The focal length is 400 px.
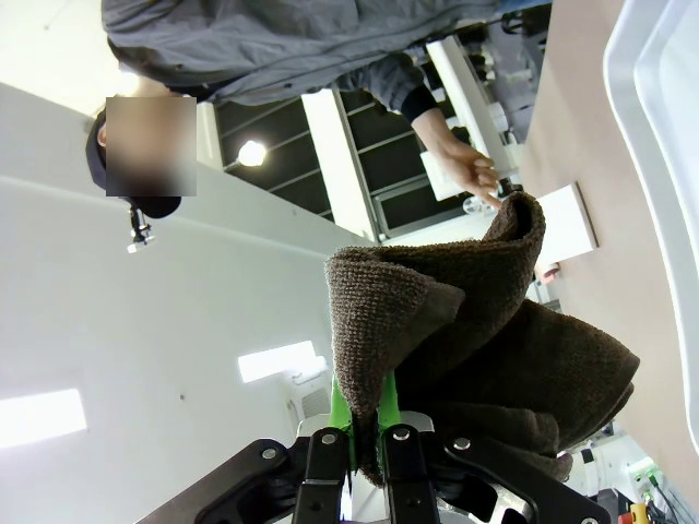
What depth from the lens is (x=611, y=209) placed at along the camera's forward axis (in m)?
0.435

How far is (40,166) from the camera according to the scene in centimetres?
146.1

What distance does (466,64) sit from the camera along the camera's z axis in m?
1.823

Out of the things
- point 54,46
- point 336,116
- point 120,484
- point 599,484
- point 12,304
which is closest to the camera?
point 599,484

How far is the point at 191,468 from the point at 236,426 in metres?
0.475

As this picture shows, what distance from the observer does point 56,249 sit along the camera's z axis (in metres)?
1.488

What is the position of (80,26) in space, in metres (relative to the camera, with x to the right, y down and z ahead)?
(-2.197, -1.995, 2.269)

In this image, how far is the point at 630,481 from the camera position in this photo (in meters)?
0.636

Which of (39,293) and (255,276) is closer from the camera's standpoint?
(39,293)

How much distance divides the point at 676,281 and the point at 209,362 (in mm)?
2338

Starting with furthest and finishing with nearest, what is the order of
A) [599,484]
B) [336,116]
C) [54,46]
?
[336,116] → [54,46] → [599,484]

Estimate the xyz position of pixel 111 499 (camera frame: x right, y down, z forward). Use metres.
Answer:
(-1.054, 1.022, 1.339)

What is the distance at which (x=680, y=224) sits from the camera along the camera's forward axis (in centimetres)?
24.9

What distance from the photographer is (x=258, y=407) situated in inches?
99.39

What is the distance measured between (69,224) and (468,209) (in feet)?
17.245

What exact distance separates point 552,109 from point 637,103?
11.84 inches

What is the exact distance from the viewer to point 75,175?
1.664 meters

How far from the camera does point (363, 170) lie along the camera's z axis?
6658mm

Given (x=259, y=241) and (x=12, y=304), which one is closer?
(x=12, y=304)

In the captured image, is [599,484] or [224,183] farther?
[224,183]

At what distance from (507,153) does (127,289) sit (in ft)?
6.684

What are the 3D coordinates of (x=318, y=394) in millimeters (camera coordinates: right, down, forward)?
(-260, 1073, 3323)

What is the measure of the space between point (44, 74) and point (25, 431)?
2.622 m
